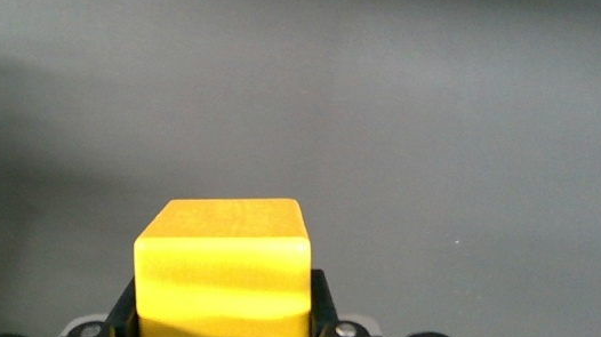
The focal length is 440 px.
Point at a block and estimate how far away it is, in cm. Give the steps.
Position in the image: (222, 265)
Edge pixels: (136, 301), (310, 301)
Size in the image = 310 − 136 = 174 px
Physical size ≈ 4.8 cm
Distance from the camera = focal length × physical size / size in the image = 440 × 4.8 / 174 = 12.1 cm
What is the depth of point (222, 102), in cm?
58.4
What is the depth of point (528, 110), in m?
0.562
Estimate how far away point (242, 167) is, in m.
0.595
